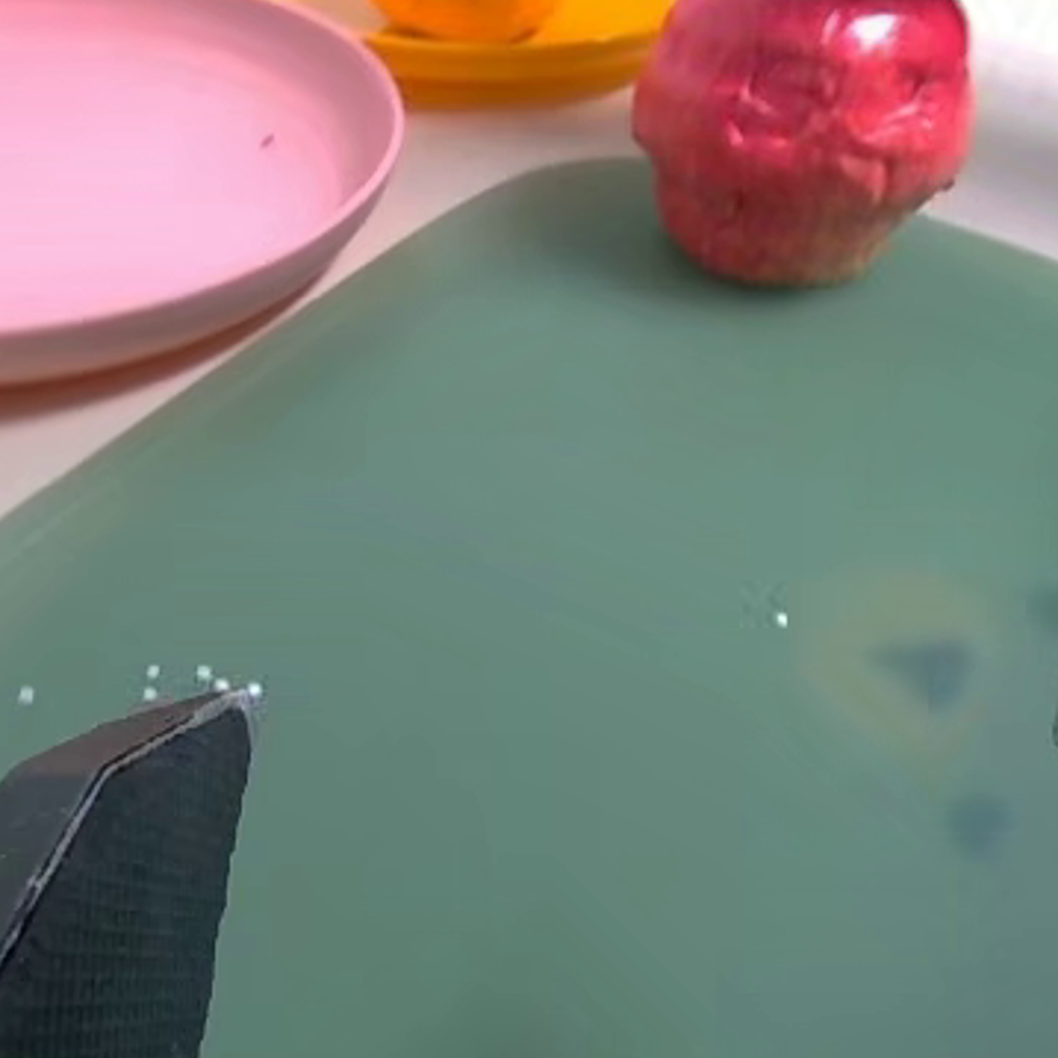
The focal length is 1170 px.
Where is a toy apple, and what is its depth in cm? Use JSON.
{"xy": [803, 98], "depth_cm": 24.3}
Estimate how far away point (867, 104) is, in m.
0.24
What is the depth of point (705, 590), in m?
0.21
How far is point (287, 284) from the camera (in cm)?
26.1
